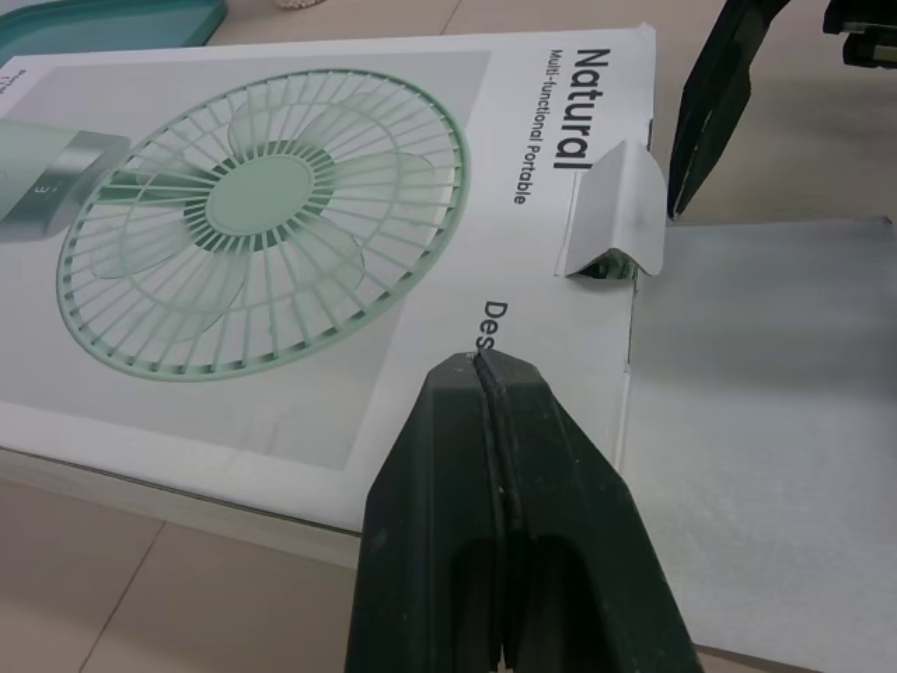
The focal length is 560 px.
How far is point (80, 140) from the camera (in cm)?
17.3
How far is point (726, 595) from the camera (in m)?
0.15
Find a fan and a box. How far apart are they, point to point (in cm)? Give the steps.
Fan: at (285, 211), depth ≈ 14.1 cm
Box: at (257, 234), depth ≈ 13.9 cm
Difference in the image plane ≈ 0.9 cm
Depth difference = 14.1 - 13.9 = 0.2 cm
Straight-line distance = sqrt(difference in the image plane^2 + depth difference^2) = sqrt(0.9^2 + 0.2^2) = 0.9 cm
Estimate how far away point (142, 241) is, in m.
0.14
